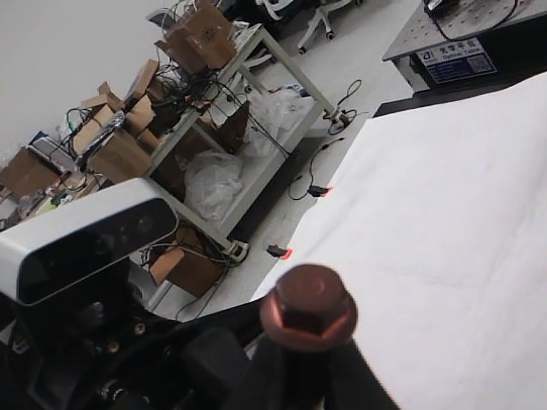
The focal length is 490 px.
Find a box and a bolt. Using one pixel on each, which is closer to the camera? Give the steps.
Box: at (26, 174), depth ≈ 334.6 cm
Bolt: at (309, 312), depth ≈ 8.6 cm
Depths: 8.6 < 334.6
Closer: bolt
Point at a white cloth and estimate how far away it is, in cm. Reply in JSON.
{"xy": [467, 222], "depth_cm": 56.7}
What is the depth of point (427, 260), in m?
0.575
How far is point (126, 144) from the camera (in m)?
2.206
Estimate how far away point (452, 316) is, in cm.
49.9
